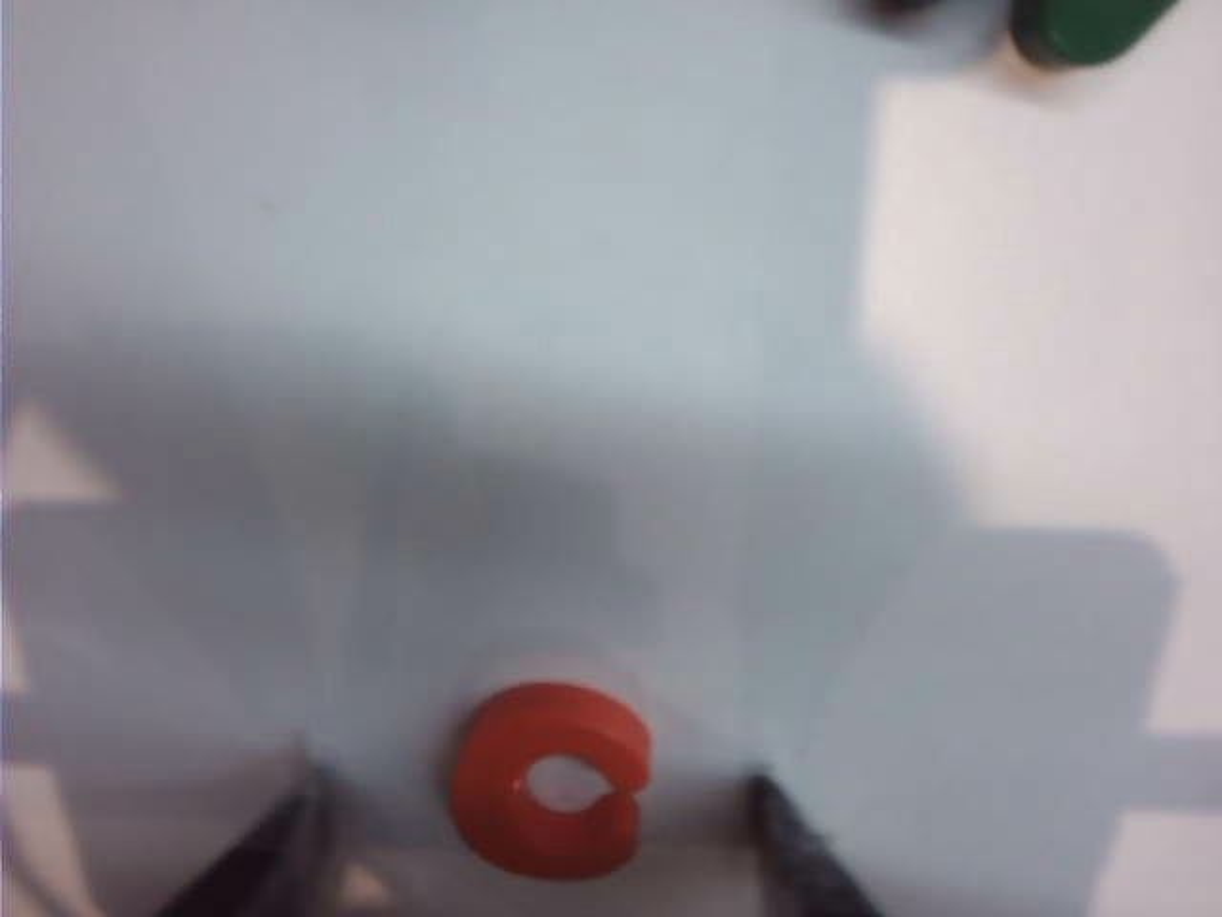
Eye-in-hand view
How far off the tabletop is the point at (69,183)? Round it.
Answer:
It's 0 inches up.
